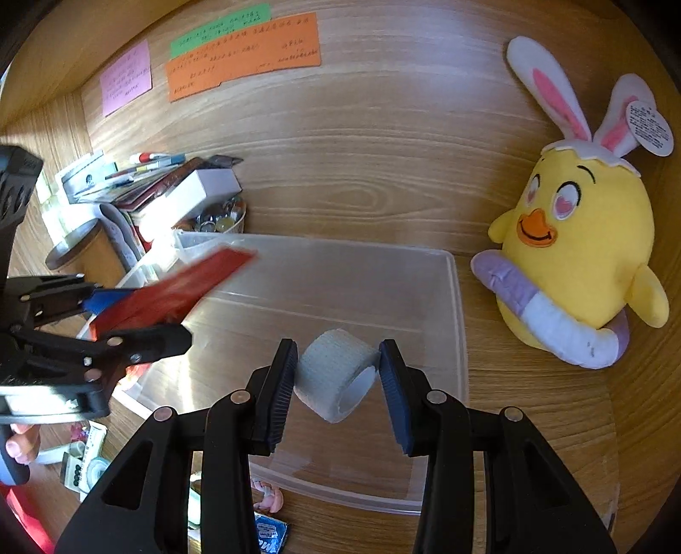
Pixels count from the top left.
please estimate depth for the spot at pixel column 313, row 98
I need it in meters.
0.218 m
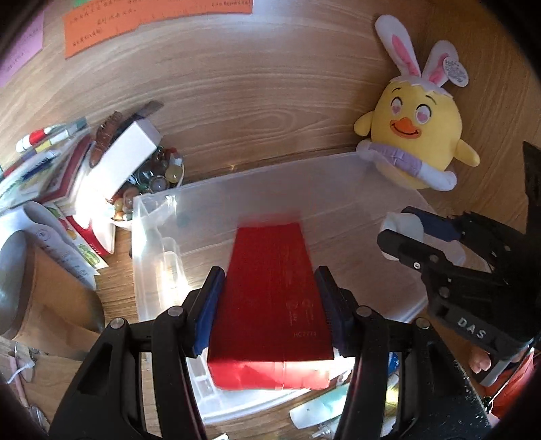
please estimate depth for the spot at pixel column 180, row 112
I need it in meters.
0.204 m
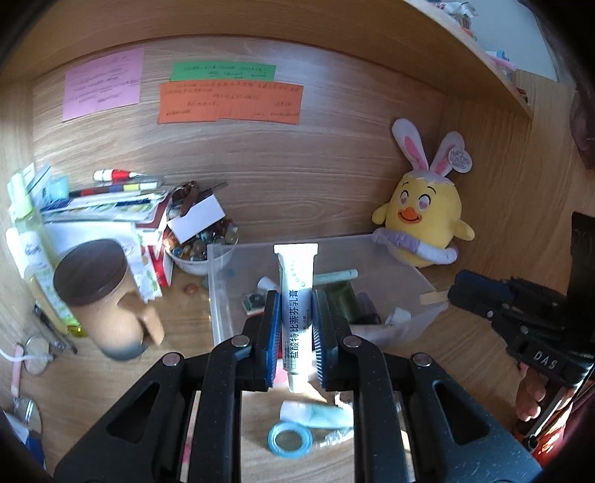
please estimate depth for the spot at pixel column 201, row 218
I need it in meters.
0.274 m
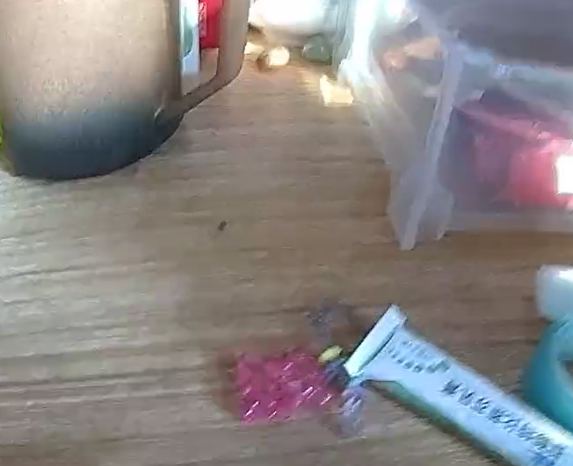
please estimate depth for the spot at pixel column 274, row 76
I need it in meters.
0.301 m
